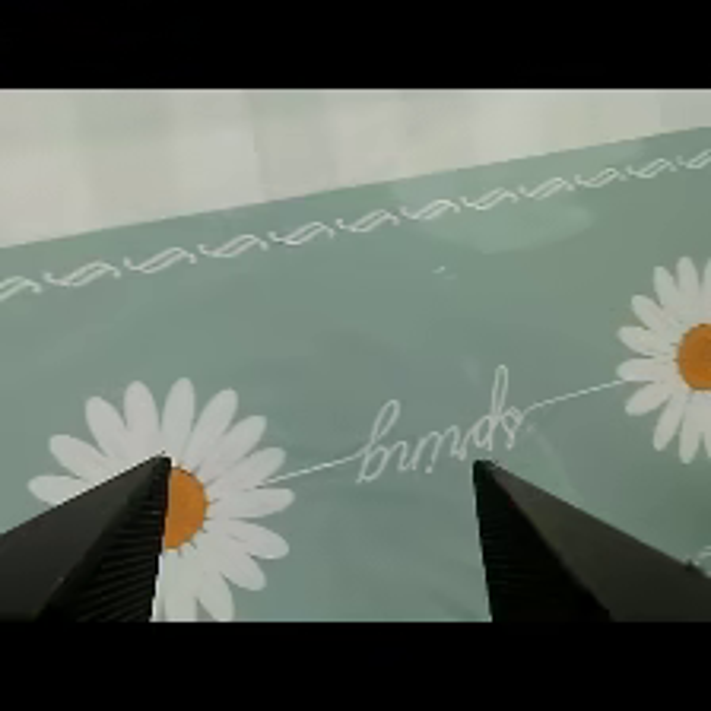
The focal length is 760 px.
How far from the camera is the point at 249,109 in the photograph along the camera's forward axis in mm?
366

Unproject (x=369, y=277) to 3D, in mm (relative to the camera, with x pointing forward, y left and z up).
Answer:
(384, -19, 45)

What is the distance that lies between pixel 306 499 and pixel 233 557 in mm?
44

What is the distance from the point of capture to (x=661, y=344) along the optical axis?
0.437 metres

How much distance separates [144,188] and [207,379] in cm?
9.3

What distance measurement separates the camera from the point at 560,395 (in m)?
0.416

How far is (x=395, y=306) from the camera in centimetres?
38.8

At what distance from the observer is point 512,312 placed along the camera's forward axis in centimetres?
40.8

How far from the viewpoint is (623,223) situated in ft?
1.410

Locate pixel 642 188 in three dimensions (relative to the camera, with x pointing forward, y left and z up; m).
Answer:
(0.434, -0.177, 0.102)

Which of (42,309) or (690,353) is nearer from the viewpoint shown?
(42,309)

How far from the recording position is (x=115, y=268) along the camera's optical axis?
1.138ft

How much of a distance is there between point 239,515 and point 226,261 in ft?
0.397

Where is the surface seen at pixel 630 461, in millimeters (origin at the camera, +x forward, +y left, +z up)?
(431, -169, -53)

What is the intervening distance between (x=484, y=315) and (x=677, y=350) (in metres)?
0.127

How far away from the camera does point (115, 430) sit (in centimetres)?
34.5

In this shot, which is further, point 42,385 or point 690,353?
point 690,353

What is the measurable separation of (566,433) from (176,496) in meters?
0.212

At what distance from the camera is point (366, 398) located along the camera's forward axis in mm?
383

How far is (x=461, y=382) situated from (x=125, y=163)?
0.198 metres
